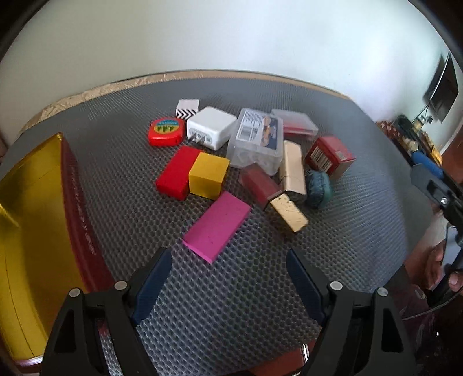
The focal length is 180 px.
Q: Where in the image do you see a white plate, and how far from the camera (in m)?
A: No white plate visible.
Q: How wide should I open the fingers to get around the pink block, in m?
A: 0.035 m.
Q: At which pixel can you see a red tape measure, and how far away, in m?
A: (166,132), 0.209 m
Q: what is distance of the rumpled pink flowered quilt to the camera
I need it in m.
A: Not in this picture.
Q: Is a white charger visible?
A: Yes.
